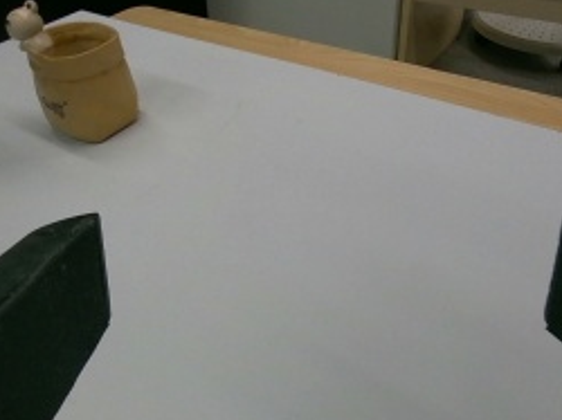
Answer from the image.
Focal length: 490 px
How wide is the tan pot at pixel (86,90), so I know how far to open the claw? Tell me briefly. 7 centimetres or so.
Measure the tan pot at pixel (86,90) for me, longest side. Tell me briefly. around 10 centimetres
